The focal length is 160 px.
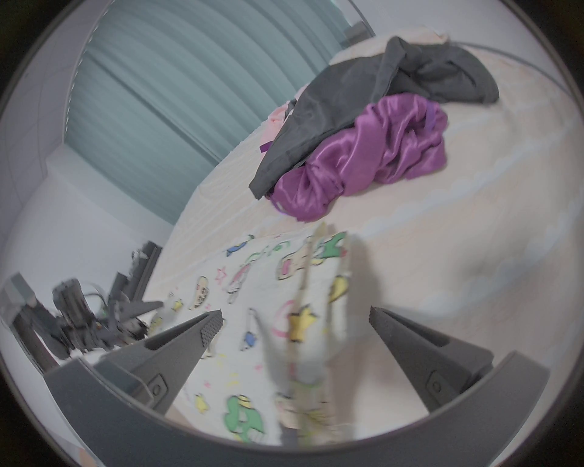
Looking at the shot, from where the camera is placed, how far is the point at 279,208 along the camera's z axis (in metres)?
0.221

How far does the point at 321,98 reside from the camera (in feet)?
0.668

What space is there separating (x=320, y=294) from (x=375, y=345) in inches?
2.21

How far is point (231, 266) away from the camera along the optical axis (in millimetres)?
182

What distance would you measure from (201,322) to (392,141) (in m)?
0.196

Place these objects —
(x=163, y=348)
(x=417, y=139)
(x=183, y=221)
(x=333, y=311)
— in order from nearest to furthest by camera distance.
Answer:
(x=163, y=348)
(x=333, y=311)
(x=417, y=139)
(x=183, y=221)

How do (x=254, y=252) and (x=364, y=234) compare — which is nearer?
(x=364, y=234)

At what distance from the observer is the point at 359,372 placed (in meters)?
0.081

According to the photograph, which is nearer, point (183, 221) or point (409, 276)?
point (409, 276)

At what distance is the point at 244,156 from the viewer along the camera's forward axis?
0.649m

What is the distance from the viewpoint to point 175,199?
1.829 meters

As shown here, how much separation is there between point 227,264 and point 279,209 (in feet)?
0.338

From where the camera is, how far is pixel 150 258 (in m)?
1.817

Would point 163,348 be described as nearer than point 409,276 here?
Yes

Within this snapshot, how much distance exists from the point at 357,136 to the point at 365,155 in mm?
19

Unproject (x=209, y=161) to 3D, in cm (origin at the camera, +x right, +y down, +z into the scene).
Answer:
(-88.2, -77.7, 149.3)

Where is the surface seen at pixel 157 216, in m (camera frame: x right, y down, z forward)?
(-2.156, -0.287, 2.060)

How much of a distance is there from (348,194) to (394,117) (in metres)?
0.092

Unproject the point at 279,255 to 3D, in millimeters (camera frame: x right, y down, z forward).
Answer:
(-11, 18, 135)

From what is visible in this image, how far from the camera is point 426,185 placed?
0.371 feet

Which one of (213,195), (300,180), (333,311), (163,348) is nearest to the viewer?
(163,348)

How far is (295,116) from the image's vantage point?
9.65 inches

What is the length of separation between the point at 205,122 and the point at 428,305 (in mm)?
1788
